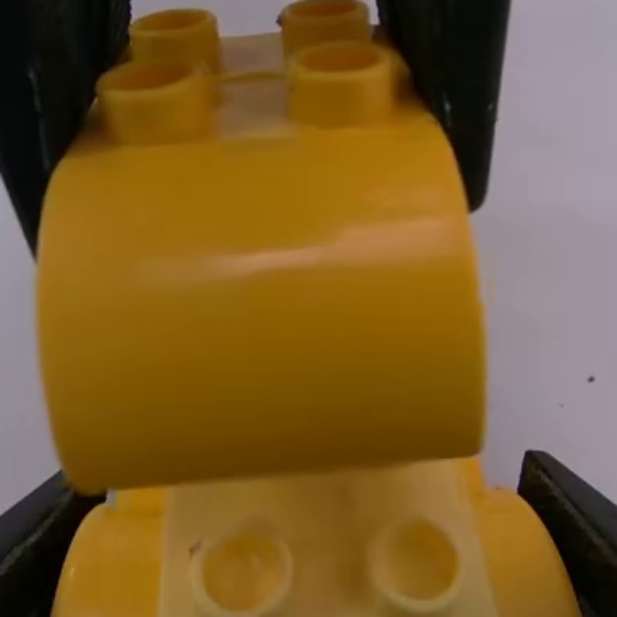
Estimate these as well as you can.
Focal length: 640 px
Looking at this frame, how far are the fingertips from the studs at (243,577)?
approx. 3.7cm
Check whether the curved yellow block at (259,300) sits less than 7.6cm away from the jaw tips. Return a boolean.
true
